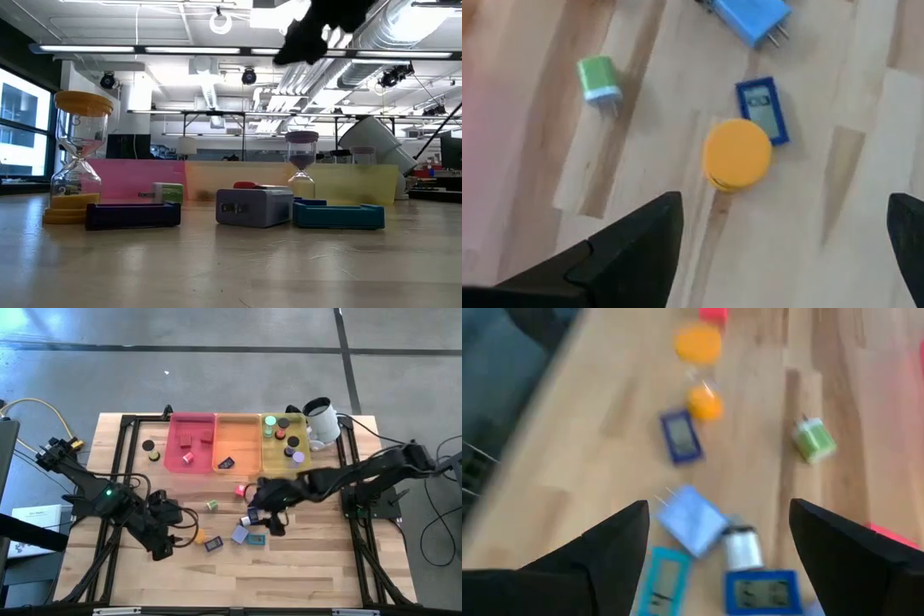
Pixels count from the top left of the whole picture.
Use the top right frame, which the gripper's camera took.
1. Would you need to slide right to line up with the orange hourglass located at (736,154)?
no
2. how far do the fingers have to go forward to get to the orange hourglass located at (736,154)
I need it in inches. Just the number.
5.2
